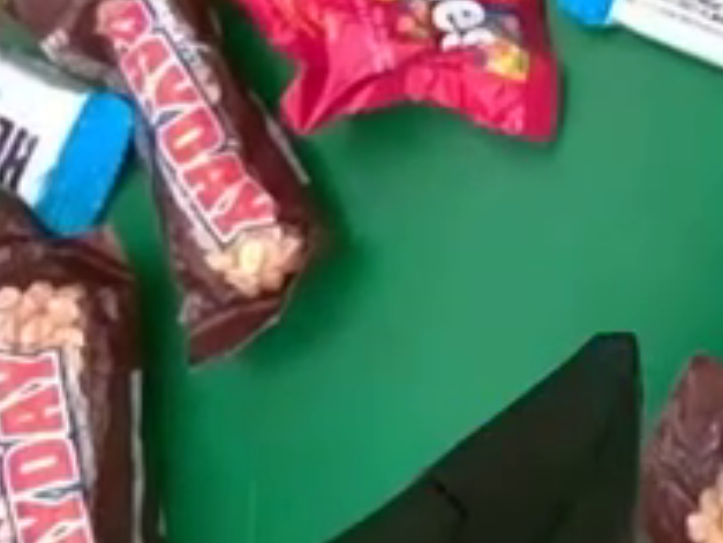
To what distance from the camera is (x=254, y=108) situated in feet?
0.811

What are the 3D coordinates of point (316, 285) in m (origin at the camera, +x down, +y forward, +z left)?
(0.003, 0.254, 0.008)

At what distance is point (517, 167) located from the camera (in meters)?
0.241

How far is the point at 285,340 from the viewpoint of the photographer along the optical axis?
256mm

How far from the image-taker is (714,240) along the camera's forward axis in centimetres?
22.6

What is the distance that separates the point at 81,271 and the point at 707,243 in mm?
132

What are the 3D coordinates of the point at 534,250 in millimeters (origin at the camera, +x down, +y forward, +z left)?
(-4, 238, -37)

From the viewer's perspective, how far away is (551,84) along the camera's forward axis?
23.2 centimetres

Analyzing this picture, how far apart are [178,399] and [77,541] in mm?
36

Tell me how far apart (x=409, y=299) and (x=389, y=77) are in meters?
0.048

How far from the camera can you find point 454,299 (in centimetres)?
24.3

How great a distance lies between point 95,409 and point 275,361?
0.118 feet

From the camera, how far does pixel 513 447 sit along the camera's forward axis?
3.11 inches

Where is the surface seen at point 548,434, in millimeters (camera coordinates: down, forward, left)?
(12, 80, -13)

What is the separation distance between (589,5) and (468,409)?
90 millimetres

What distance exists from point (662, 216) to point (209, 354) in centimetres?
9.7

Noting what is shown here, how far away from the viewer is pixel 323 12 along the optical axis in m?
0.234

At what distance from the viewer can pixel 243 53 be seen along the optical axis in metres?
0.267
